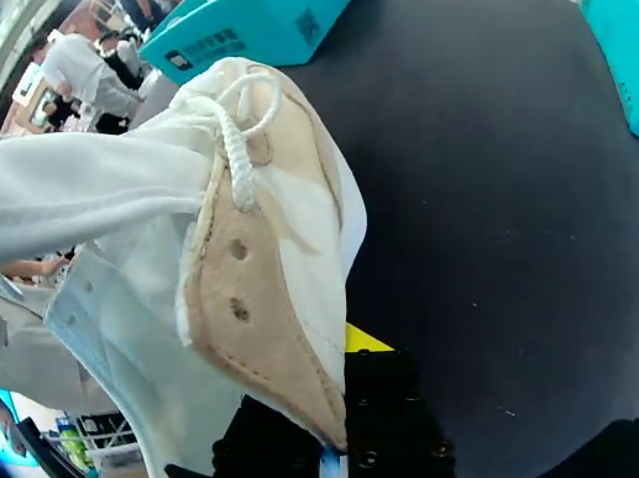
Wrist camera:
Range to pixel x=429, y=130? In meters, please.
0.202m.
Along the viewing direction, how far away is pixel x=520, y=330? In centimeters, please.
14.1cm, roughly.
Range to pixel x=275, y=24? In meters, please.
Maybe 0.225m.
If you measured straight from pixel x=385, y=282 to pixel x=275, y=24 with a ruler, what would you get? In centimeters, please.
Estimated: 30.5cm.
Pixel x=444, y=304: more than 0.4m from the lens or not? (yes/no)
no
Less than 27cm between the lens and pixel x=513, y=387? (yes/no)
yes
